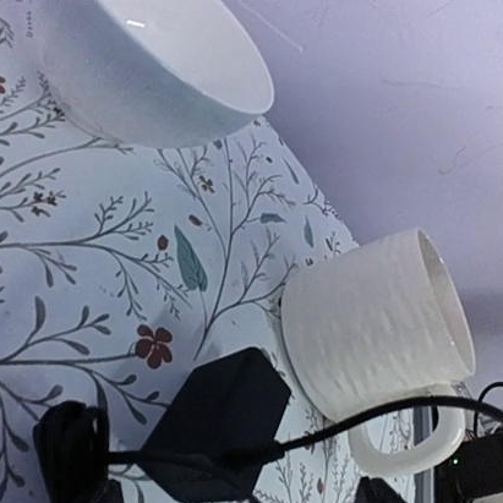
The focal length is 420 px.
**How far forward must the end effector still travel before its fingertips draw even with the black adapter block @ (229, 406)? (in cm)**
3.6 centimetres along the approach axis.

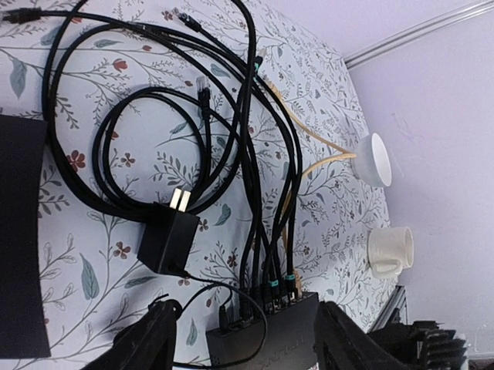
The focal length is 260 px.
**How far forward must the end effector still travel before its fingertips draw even with the power lead @ (170, 229)? (in cm)**
8.3 centimetres along the approach axis.

